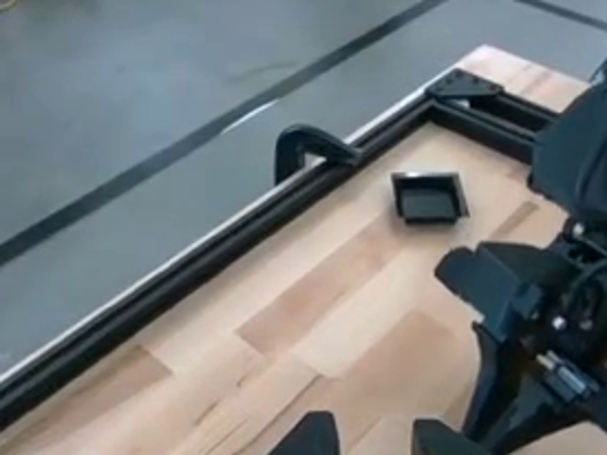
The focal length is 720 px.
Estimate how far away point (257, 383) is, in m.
0.508
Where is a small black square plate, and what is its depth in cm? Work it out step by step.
Pixel: (431, 204)
Endpoints: (396, 198), (462, 198)
Size in the image = 462 - 396 = 66 px
Physical size ≈ 5.8 cm
Distance = focal length · physical size / size in the image = 720 · 5.8 / 66 = 63.3 cm
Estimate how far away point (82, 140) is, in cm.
222.7
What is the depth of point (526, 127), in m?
0.728
